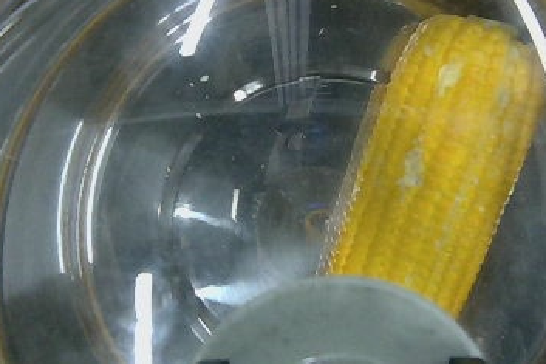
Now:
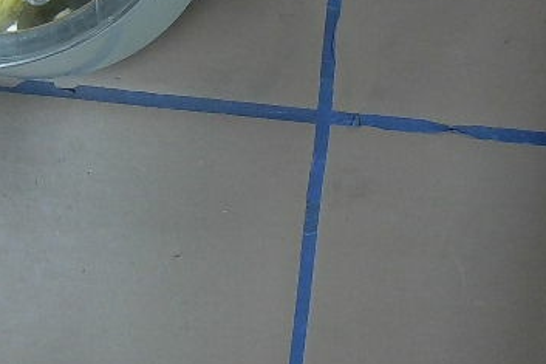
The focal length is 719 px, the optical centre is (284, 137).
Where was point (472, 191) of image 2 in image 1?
out of view
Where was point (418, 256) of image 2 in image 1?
out of view
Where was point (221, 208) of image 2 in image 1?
out of view
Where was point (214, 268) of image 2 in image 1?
out of view
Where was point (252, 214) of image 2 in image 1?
out of view
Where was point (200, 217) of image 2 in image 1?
out of view
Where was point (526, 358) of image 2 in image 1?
out of view
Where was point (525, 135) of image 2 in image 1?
out of view
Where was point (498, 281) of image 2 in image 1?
out of view
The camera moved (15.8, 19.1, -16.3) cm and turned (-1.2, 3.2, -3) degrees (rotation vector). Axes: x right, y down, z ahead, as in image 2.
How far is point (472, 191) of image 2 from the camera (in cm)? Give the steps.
Same point in image 1: out of view, so can't triangulate
Estimated depth: about 51.5 cm
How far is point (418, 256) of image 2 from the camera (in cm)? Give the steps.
Same point in image 1: out of view, so can't triangulate
Estimated depth: about 51.7 cm
